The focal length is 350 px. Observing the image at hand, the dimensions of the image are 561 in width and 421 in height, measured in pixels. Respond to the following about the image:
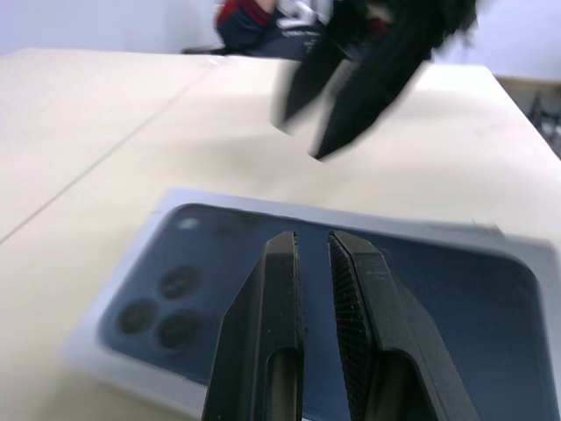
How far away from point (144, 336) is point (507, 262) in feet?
0.443

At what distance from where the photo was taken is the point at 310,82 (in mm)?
190

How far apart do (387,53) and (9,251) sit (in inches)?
10.34

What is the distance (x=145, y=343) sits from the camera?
0.129m

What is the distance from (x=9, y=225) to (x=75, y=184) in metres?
0.059

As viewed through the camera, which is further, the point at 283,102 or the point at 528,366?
the point at 283,102

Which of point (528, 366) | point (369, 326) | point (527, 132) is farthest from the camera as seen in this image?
point (527, 132)

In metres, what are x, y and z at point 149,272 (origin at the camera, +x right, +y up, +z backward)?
(-0.056, -0.025, -0.146)

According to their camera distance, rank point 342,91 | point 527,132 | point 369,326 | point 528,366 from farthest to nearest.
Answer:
point 527,132
point 342,91
point 528,366
point 369,326

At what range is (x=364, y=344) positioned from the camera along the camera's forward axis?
0.062 meters

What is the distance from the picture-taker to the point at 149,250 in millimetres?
171

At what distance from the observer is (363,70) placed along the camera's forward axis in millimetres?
136

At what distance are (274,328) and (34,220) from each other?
0.270m

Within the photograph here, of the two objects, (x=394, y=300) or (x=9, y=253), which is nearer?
(x=394, y=300)

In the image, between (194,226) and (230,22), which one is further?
(230,22)

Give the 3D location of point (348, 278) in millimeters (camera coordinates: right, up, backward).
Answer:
(14, -14, -73)

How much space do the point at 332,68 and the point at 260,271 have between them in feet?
0.496

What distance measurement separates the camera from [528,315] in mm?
108

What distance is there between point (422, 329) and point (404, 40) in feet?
0.371

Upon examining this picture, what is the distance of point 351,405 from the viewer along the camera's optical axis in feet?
0.226

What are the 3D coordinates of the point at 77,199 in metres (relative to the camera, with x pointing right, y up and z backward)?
(-0.164, 0.010, -0.277)

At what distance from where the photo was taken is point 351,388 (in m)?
0.068

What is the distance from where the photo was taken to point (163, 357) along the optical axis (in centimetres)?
11.9
